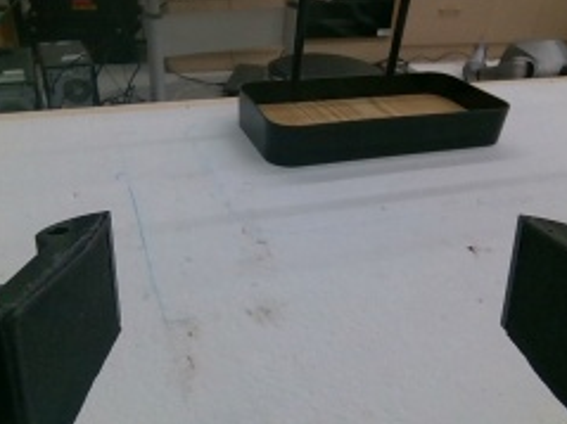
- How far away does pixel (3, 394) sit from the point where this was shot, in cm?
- 6.4 cm or so.
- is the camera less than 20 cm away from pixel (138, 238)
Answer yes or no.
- No.
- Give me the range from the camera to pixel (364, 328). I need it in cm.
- Its depth is about 23.0 cm.
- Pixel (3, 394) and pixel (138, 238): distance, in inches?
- That's roughly 8.6 in.
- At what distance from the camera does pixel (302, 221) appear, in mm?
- It's 302 mm away.
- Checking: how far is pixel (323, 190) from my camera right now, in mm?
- About 335 mm from the camera.
